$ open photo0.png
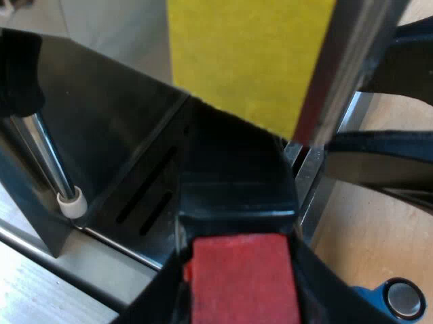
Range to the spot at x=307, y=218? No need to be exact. 259 mm from the camera.
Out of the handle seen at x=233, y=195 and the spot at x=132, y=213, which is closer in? I'd say the handle seen at x=233, y=195.
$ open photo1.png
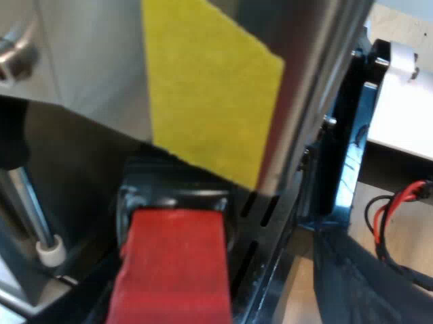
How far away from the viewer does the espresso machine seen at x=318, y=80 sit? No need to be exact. Approximately 72 mm.
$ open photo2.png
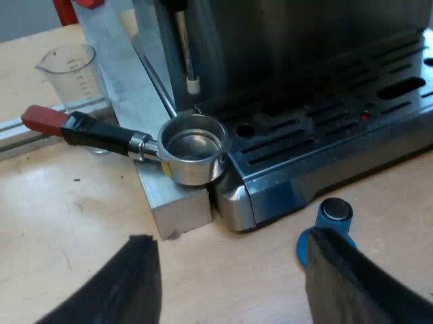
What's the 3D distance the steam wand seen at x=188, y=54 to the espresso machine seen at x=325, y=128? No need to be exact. Roughly 145 mm.
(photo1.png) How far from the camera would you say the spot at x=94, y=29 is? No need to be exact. Somewhere near 82 mm.
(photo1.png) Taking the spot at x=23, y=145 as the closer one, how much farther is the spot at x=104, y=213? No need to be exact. 116 mm, approximately.
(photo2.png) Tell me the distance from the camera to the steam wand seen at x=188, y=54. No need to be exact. Looks like 377 mm.
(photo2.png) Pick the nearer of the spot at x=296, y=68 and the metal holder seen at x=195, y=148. Looks like the metal holder seen at x=195, y=148.
